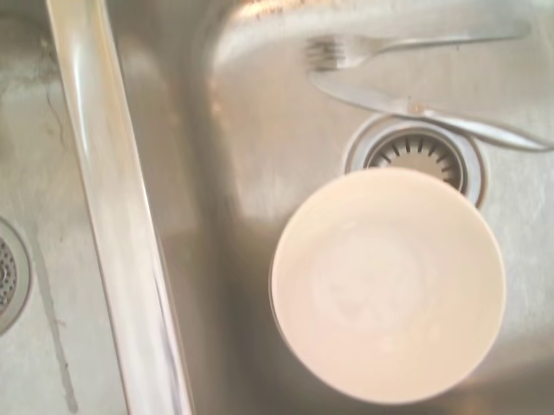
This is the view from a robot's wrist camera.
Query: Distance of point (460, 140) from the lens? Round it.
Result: I'd say 18 in.
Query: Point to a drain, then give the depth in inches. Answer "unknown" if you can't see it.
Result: (421, 153), 18 in
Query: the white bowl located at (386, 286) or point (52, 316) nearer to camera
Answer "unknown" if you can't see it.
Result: Looks like the white bowl located at (386, 286).
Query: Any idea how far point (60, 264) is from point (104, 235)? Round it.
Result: About 9 in.
